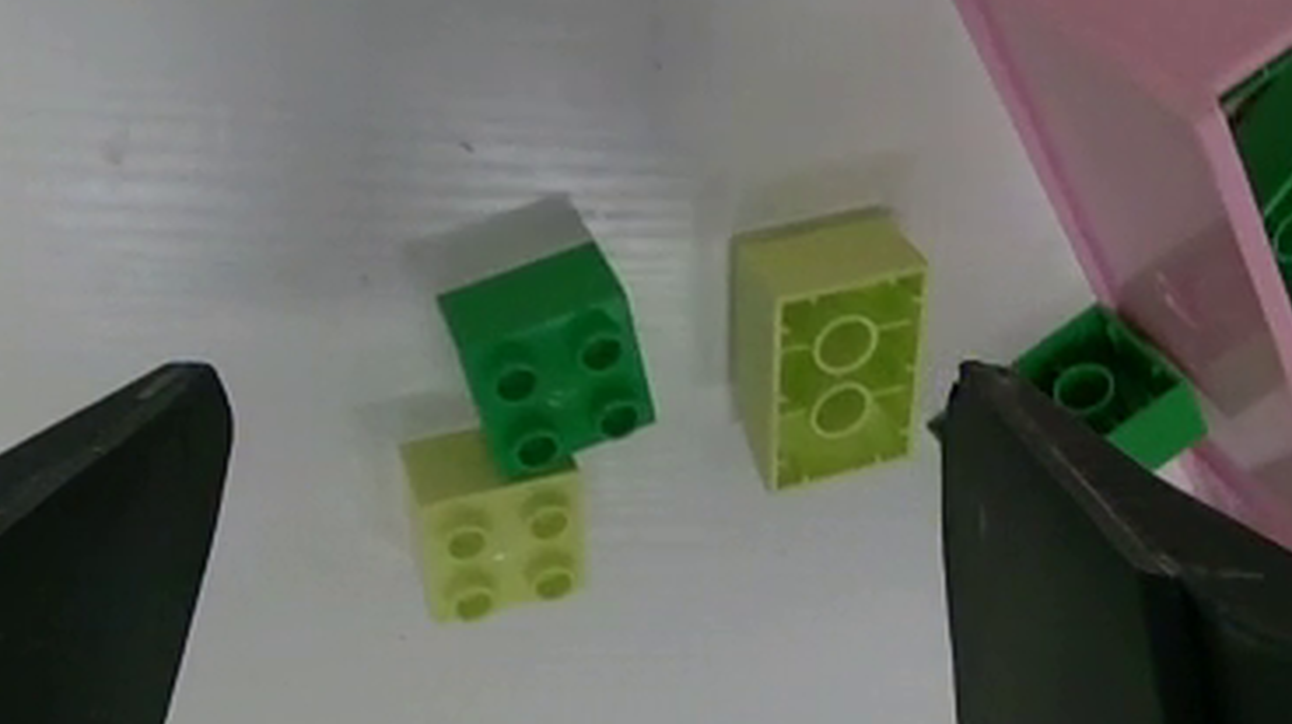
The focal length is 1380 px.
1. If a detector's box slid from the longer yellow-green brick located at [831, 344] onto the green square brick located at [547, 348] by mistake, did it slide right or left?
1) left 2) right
1)
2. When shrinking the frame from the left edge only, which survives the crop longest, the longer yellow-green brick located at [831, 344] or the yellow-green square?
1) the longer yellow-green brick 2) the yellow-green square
1)
